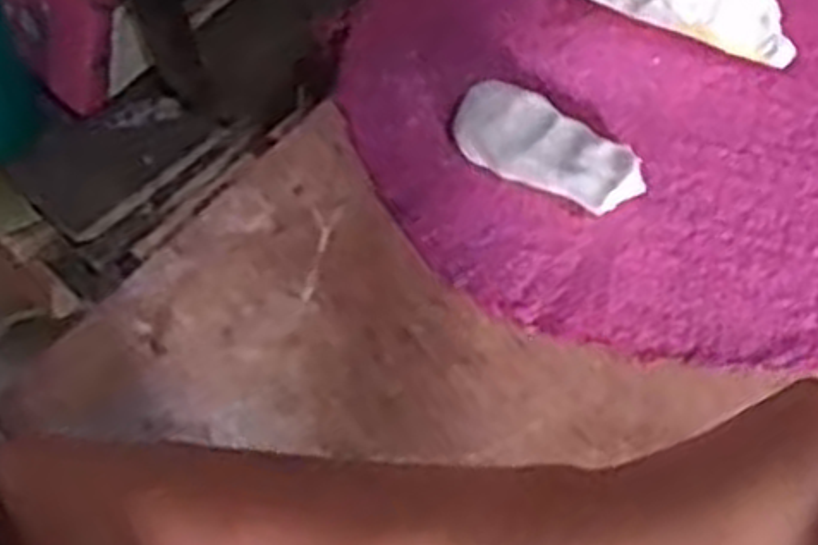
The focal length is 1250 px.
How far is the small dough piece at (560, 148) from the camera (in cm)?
59.0
